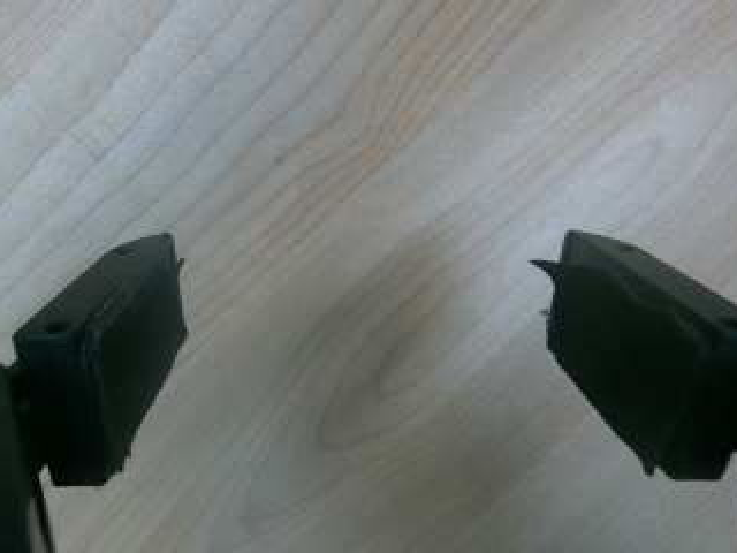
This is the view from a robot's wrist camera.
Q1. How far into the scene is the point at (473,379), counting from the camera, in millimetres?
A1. 143 millimetres

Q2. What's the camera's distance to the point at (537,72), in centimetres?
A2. 13.9 centimetres

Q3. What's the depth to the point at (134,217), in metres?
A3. 0.132 metres

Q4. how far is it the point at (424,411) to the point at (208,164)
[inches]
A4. 3.6 inches

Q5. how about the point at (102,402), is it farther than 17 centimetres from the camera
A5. no

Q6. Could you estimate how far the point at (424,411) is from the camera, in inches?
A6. 5.6 inches

